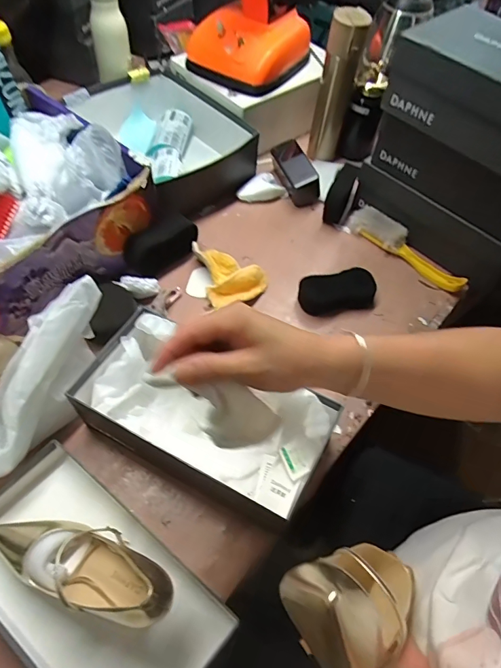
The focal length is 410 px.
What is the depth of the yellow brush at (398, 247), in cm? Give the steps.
Edges: (352, 213), (465, 288)
Physical size across the line of sight ≈ 24.4 cm
Size in the image = √((465 - 352)² + (288 - 213)²) = 136 px
Distance from the camera = focal length · physical size / size in the image = 410 · 24.4 / 136 = 73.6 cm
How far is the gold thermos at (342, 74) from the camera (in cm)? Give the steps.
Edges: (355, 7), (313, 160)
Physical size across the line of sight ≈ 29.2 cm
Size in the image = √((355 - 313)² + (160 - 7)²) = 159 px
Distance from the camera = focal length · physical size / size in the image = 410 · 29.2 / 159 = 75.3 cm
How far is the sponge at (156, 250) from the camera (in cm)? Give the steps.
Edges: (127, 269), (197, 227)
Physical size across the line of sight ≈ 13.9 cm
Size in the image = √((197 - 127)² + (269 - 227)²) = 82 px
Distance from the camera = focal length · physical size / size in the image = 410 · 13.9 / 82 = 69.5 cm
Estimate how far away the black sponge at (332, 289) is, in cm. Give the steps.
Edges: (297, 299), (376, 285)
Physical size across the line of sight ≈ 13.3 cm
Size in the image = √((376 - 297)² + (299 - 285)²) = 80 px
Distance from the camera = focal length · physical size / size in the image = 410 · 13.3 / 80 = 68.2 cm
